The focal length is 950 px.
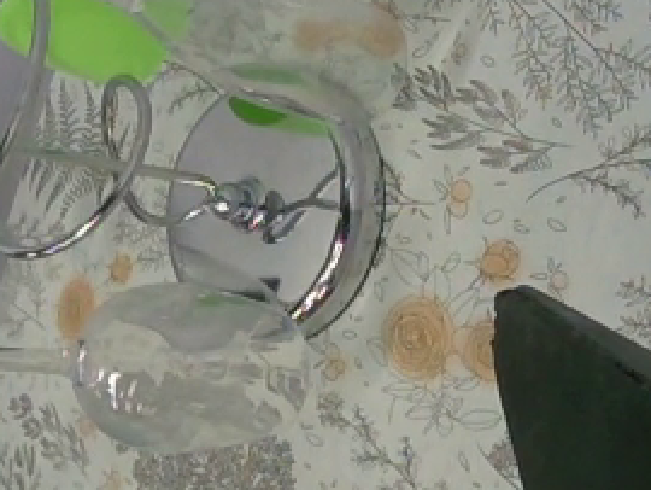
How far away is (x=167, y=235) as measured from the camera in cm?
56.2

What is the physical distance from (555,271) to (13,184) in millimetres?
453

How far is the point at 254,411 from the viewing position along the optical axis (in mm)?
411

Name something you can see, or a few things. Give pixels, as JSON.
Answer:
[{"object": "wine glass rack", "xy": [280, 213]}]

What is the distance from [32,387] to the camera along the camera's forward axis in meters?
0.664

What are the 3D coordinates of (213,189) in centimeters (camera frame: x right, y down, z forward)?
(-6.0, -2.9, 49.4)

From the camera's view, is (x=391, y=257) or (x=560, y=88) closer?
(x=560, y=88)

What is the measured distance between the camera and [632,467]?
0.103 metres

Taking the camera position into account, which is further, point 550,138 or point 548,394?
point 550,138

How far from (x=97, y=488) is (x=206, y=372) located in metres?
0.265

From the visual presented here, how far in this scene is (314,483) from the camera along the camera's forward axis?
0.489 meters

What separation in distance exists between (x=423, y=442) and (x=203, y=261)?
0.162 meters

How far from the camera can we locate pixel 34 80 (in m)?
0.315

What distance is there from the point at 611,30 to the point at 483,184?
0.086 metres

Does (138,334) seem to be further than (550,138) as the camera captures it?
No

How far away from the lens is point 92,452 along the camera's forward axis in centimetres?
61.0

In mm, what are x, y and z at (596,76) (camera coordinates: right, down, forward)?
(114, -72, 410)

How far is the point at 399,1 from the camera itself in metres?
0.483
